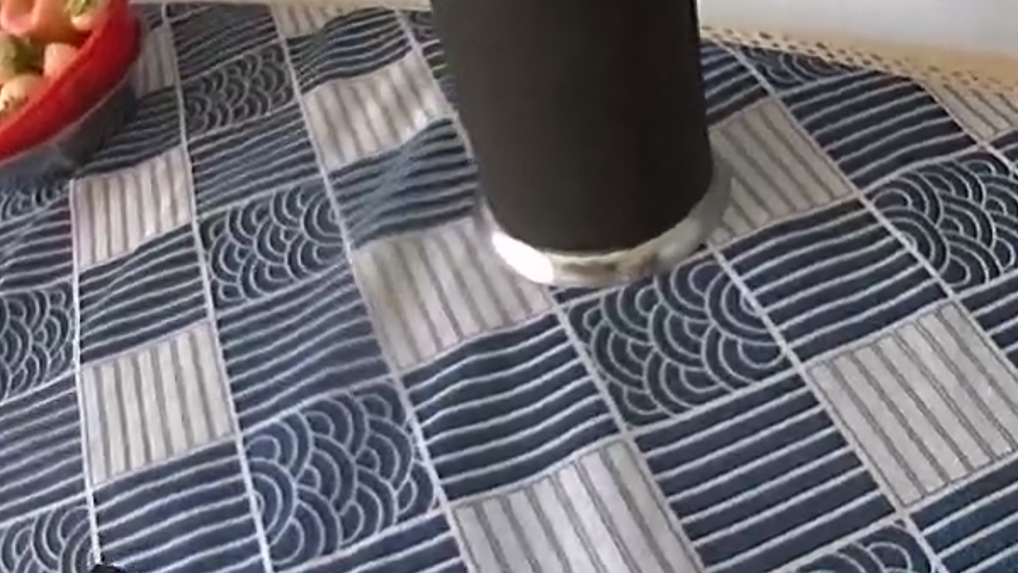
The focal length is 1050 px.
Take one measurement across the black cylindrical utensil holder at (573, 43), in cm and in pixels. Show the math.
True span ≈ 9.9 cm
Opposite edges: (452, 86), (698, 58)
Apparent span = sqrt((698 - 452)^2 + (86 - 58)^2) = 248 px
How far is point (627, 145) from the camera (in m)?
0.42
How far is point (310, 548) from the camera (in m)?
0.39
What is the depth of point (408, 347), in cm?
45.1
